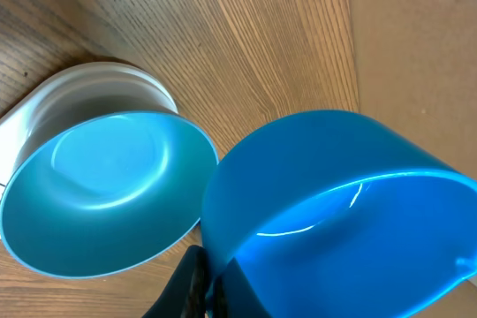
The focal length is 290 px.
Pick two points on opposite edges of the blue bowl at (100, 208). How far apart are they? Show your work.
Physical span ≈ 16.1 cm
Opposite edges: (2, 237), (215, 151)
Span in pixels = sqrt((215 - 2)^2 + (237 - 151)^2) = 230 px
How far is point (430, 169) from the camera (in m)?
0.072
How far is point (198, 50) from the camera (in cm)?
29.7
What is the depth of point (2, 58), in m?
0.214
